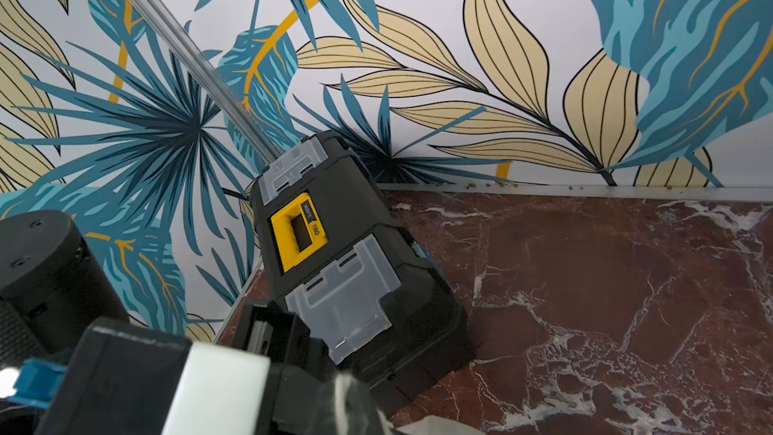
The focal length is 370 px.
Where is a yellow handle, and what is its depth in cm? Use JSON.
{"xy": [301, 207], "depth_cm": 56.3}
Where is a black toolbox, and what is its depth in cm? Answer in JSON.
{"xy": [349, 269], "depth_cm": 43.5}
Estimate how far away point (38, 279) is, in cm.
13.7
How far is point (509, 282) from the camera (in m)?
0.524
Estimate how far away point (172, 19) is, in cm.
70.9
